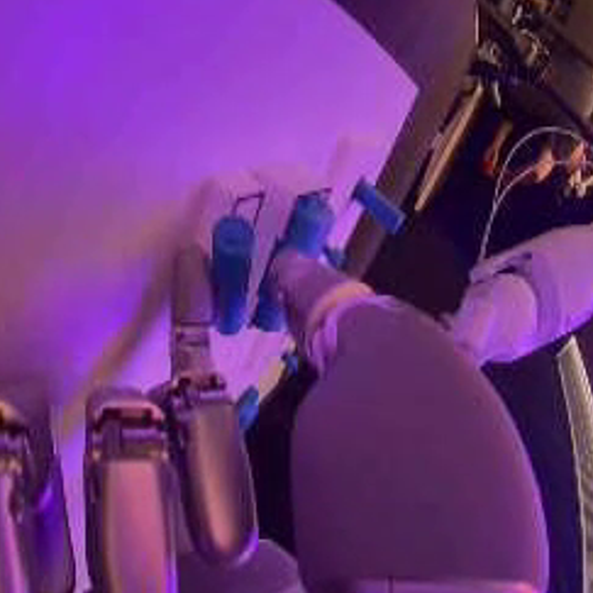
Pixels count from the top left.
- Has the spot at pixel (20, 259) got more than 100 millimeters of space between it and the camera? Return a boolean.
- False
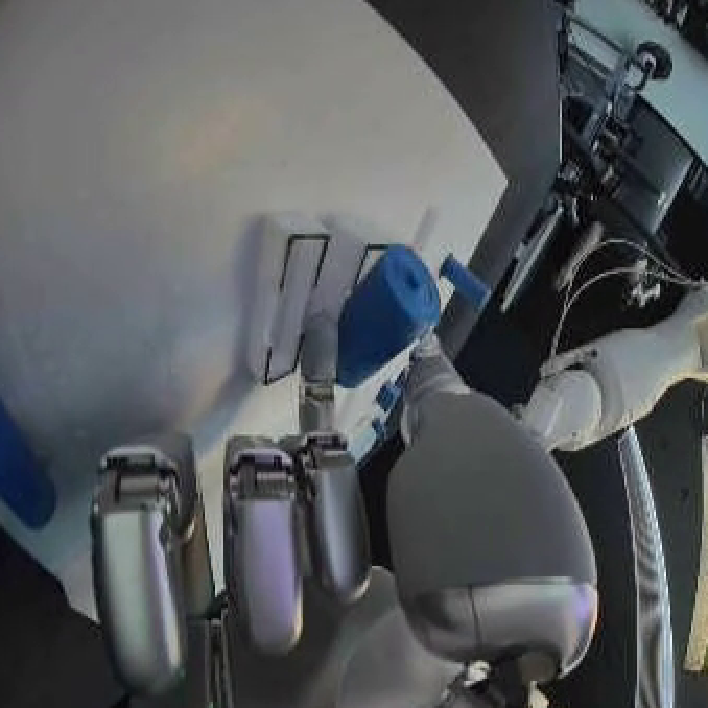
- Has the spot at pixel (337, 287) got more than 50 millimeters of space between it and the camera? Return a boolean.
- True
